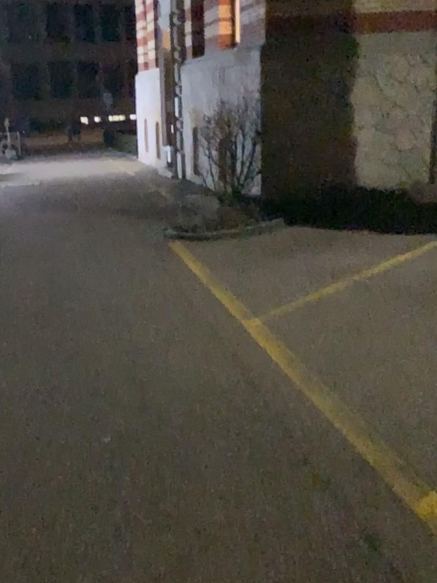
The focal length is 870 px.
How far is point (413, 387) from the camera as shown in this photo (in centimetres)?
474

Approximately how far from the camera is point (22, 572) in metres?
2.96

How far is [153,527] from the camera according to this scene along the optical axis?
3.29m

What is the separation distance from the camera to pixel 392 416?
14.4ft

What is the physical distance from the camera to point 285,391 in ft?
15.8

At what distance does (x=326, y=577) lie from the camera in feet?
9.50

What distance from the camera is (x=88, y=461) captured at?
3.97 metres

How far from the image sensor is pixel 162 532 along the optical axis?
325 cm

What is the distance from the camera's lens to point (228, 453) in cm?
401
